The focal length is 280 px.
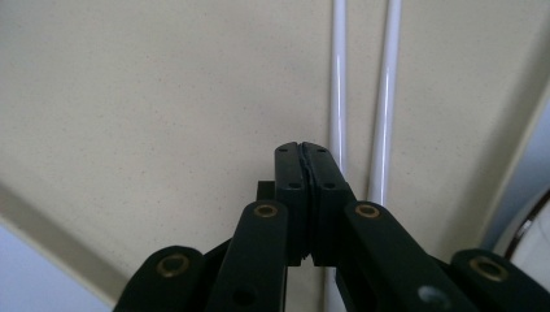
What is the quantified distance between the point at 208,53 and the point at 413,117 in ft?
0.410

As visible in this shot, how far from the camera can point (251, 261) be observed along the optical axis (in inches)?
2.26

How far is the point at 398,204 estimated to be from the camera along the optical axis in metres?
0.160

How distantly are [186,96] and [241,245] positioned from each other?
12.8 centimetres

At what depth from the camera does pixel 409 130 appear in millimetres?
160

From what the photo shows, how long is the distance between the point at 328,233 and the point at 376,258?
0.98 inches

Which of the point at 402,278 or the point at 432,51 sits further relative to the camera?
the point at 432,51

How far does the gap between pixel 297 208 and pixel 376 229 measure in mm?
25

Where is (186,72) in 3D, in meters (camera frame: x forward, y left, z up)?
(0.168, 0.053, 0.050)

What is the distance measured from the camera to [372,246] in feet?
0.200

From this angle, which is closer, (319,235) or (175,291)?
(175,291)

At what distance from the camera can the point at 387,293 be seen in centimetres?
5.3

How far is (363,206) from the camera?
75 mm

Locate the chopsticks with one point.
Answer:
(340, 98)

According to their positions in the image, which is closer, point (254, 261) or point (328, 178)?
point (254, 261)

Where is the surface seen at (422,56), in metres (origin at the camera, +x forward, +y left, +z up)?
(0.160, -0.084, 0.057)

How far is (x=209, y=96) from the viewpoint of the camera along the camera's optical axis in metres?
0.167

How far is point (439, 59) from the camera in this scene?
0.160 m
